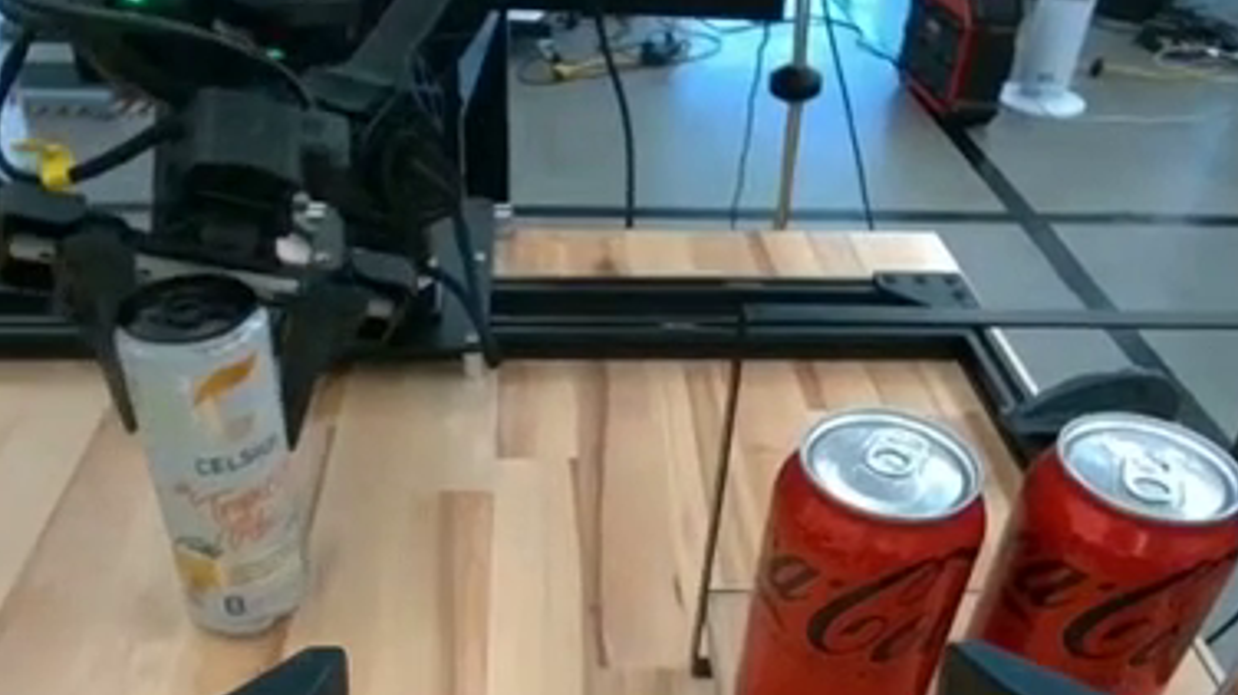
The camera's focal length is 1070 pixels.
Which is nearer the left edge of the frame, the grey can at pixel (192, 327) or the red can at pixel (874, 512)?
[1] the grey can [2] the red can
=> [1]
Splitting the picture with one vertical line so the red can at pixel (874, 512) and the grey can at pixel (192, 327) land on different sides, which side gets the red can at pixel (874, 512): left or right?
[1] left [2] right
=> [2]
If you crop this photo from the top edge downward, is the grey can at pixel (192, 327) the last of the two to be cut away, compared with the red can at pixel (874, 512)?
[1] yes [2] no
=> [2]
